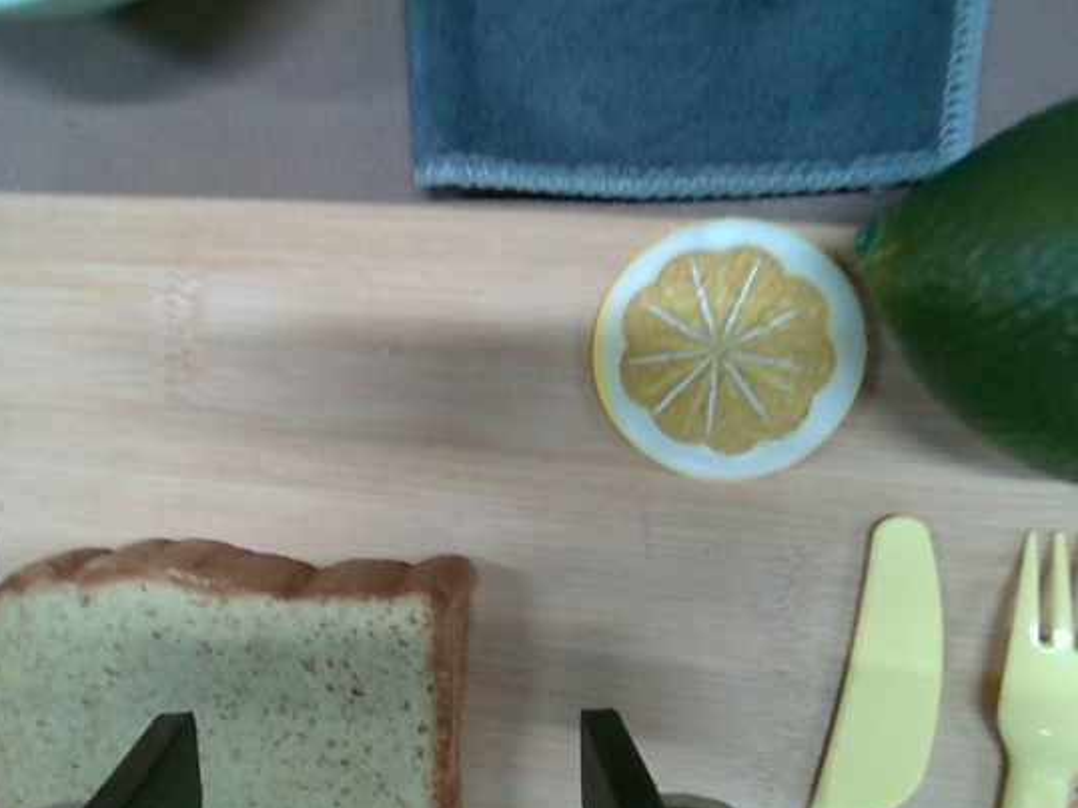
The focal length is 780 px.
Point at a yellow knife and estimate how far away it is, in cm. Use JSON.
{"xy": [872, 658], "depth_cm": 18.5}
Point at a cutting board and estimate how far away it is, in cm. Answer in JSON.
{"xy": [299, 410], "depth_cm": 20.2}
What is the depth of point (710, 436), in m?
0.180
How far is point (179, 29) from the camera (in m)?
0.196
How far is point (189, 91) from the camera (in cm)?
19.8
